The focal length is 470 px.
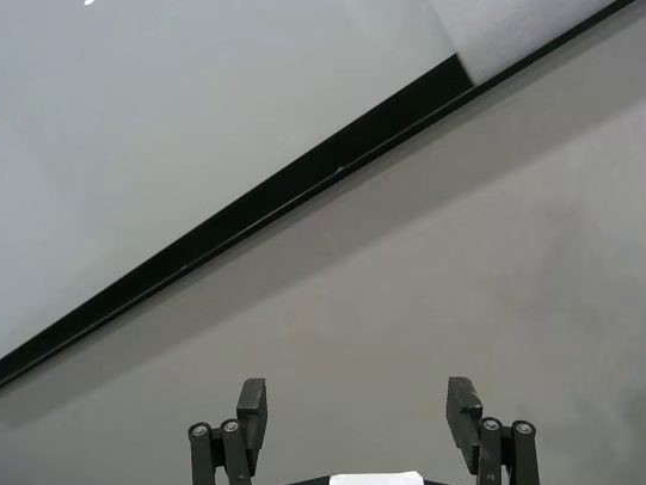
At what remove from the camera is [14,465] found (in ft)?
3.45

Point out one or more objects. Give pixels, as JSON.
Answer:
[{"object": "black rail", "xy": [251, 212]}]

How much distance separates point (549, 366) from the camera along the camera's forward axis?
634mm

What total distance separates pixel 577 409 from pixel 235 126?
612 millimetres

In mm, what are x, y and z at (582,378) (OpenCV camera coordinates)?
(366, 191, 649)

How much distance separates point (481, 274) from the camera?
0.58 m

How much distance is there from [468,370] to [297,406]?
245mm

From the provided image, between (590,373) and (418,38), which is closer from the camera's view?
(418,38)

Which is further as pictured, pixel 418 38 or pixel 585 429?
pixel 585 429

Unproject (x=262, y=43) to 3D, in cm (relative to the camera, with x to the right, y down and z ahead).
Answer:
(-6.6, -21.6, 51.4)

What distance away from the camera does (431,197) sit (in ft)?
1.81

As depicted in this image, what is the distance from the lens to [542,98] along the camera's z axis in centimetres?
53.8

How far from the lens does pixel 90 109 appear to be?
58.1 centimetres

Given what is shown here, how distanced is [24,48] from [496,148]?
0.57 metres

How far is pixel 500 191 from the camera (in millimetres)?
561

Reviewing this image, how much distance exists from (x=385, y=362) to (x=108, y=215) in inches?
16.68

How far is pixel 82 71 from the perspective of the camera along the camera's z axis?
22.08 inches
